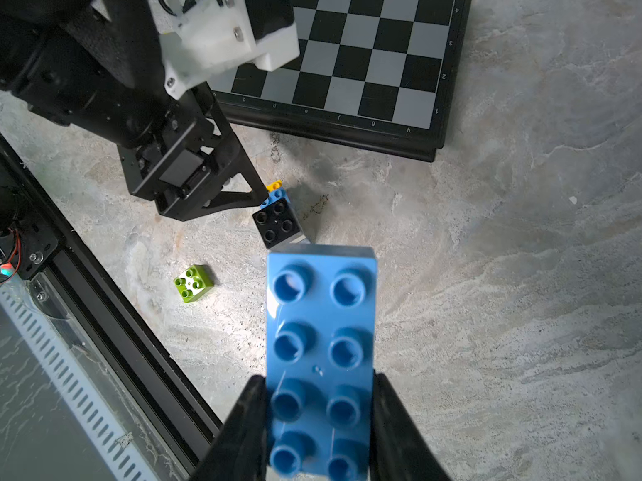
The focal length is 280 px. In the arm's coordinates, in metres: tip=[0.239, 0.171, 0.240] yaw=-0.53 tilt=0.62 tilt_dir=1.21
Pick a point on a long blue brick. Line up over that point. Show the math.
Long blue brick: pixel (320, 328)
Going straight down, the gripper lands at: (315, 388)
Offset right in the image ≈ 0.003 m
Offset up in the image ≈ 0.022 m
Image right, in the arm's axes = (cos(yaw), sin(yaw)) = (cos(-0.53), sin(-0.53)) = (0.863, -0.506)
Image up, in the arm's axes = (-sin(yaw), cos(yaw)) = (0.506, 0.863)
Move = offset right × image right + offset up × image up = 0.003 × (0.863, -0.506) + 0.022 × (0.506, 0.863) = (0.014, 0.017) m
Target = tip + move = (0.239, 0.171) + (0.014, 0.017) = (0.253, 0.188) m
Distance to move = √(0.014² + 0.017²) = 0.022 m
Lined up already (within 0.02 m)? 0.022 ≥ 0.02, so no
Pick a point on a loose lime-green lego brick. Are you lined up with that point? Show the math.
Loose lime-green lego brick: pixel (194, 282)
Going straight down, the gripper lands at: (315, 388)
Offset right in the image ≈ -0.173 m
Offset up in the image ≈ 0.025 m
Image right, in the arm's axes = (cos(yaw), sin(yaw)) = (cos(-0.53), sin(-0.53)) = (0.863, -0.506)
Image up, in the arm's axes = (-sin(yaw), cos(yaw)) = (0.506, 0.863)
Move = offset right × image right + offset up × image up = -0.173 × (0.863, -0.506) + 0.025 × (0.506, 0.863) = (-0.137, 0.109) m
Target = tip + move = (0.239, 0.171) + (-0.137, 0.109) = (0.102, 0.280) m
Distance to move = √((-0.137)² + 0.109²) = 0.175 m
Lined up (within 0.02 m)? 0.175 ≥ 0.02, so no
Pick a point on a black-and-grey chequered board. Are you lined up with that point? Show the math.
Black-and-grey chequered board: pixel (373, 60)
Going straight down, the gripper lands at: (315, 388)
Offset right in the image ≈ 0.043 m
Offset up in the image ≈ 0.261 m
Image right, in the arm's axes = (cos(yaw), sin(yaw)) = (cos(-0.53), sin(-0.53)) = (0.863, -0.506)
Image up, in the arm's axes = (-sin(yaw), cos(yaw)) = (0.506, 0.863)
Move = offset right × image right + offset up × image up = 0.043 × (0.863, -0.506) + 0.261 × (0.506, 0.863) = (0.169, 0.203) m
Target = tip + move = (0.239, 0.171) + (0.169, 0.203) = (0.408, 0.374) m
Distance to move = √(0.169² + 0.203²) = 0.264 m
Lined up (within 0.02 m)? 0.264 ≥ 0.02, so no
